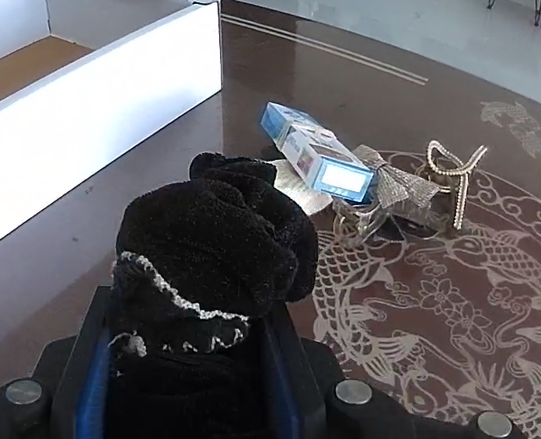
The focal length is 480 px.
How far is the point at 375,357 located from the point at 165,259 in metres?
0.209

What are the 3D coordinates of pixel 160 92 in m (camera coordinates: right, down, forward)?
(-0.096, -0.113, 0.408)

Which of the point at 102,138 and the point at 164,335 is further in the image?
the point at 102,138

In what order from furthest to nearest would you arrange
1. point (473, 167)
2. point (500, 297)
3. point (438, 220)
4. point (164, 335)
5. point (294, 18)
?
1. point (294, 18)
2. point (473, 167)
3. point (438, 220)
4. point (500, 297)
5. point (164, 335)

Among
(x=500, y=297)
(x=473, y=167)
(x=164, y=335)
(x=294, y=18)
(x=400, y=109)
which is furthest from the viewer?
(x=294, y=18)

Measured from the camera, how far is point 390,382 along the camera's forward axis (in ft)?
0.872

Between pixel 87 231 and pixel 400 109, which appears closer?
pixel 87 231

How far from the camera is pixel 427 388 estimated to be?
0.263 metres

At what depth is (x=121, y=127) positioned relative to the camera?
0.387 meters

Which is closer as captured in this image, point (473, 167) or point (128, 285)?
point (128, 285)

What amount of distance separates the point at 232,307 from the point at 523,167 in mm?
406

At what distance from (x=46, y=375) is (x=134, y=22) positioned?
0.459 m

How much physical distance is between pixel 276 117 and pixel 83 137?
0.156m

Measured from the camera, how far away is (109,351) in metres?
0.093

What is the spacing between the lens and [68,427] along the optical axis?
2.67 inches

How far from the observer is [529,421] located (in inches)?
9.62

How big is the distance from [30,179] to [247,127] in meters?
0.202

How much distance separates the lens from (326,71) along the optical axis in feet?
1.703

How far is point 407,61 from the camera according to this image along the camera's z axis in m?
0.546

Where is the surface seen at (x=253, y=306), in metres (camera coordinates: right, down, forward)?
(-0.003, 0.019, 0.103)

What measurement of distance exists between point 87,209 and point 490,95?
446 millimetres

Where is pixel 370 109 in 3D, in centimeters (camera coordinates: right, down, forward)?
(10.2, -10.8, 46.6)

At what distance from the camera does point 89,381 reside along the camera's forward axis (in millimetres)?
79
